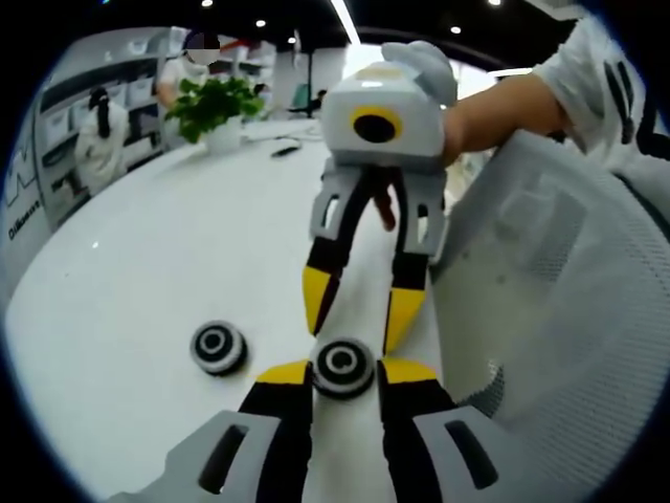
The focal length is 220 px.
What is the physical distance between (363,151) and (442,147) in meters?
0.049

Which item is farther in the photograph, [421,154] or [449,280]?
[449,280]

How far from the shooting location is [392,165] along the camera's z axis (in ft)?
0.454

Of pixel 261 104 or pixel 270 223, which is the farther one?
pixel 261 104

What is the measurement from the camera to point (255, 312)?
17.5cm

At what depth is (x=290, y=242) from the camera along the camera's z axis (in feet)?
0.829

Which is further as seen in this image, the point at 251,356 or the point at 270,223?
the point at 270,223

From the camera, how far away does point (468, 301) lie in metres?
0.202

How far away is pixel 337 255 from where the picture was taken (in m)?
0.149

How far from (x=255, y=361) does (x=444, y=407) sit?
0.131 m

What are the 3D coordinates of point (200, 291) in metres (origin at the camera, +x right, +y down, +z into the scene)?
(-0.139, 0.033, 0.185)

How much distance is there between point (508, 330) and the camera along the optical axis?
0.484 feet

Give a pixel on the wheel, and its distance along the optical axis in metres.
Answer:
[343,367], 0.128 metres

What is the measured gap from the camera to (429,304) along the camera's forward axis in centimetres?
19.4

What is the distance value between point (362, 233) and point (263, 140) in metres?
0.746

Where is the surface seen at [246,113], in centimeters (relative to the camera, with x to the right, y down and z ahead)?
(-32.5, -49.2, 59.3)

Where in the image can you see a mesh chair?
[556,292]

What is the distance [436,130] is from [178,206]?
16.62 inches

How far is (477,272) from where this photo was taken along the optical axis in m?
0.202
